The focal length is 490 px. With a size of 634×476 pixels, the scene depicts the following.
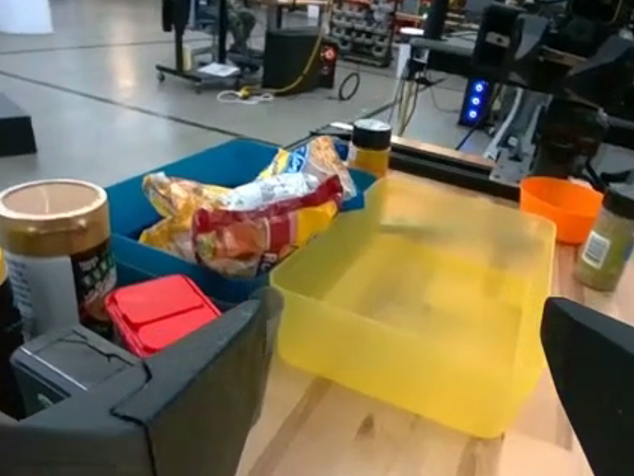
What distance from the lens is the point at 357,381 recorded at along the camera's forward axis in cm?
33.4

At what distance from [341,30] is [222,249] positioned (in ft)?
16.432

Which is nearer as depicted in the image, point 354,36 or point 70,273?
point 70,273

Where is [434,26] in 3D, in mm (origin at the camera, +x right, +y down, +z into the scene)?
(280, -501, 1126)

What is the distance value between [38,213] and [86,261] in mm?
37

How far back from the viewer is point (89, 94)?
12.590 feet

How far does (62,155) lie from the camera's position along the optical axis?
9.306 ft

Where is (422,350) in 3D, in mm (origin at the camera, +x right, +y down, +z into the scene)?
(64, 68, 291)

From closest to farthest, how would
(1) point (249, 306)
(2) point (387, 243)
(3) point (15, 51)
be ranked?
(1) point (249, 306) < (2) point (387, 243) < (3) point (15, 51)

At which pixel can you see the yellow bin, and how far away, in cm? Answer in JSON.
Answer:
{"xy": [420, 315], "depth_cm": 42.2}

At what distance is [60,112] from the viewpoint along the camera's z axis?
3.461 metres

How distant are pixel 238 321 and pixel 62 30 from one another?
6308 mm

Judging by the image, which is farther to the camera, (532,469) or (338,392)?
(338,392)

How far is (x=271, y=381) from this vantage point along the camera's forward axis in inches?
13.45

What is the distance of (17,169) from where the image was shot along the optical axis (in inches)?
104.41

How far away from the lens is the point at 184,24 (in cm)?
401.0

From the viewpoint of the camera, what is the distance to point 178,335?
9.78 inches

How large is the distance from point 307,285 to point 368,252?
11.7 cm
